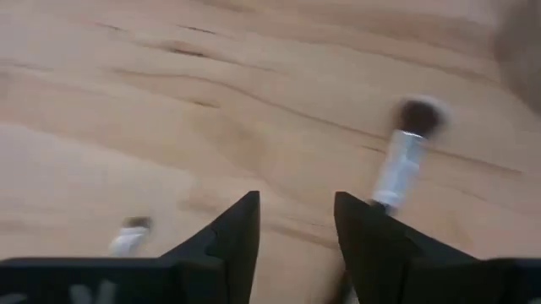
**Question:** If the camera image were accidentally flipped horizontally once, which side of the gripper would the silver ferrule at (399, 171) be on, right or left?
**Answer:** left

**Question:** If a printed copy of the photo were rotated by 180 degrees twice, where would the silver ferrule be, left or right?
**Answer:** right

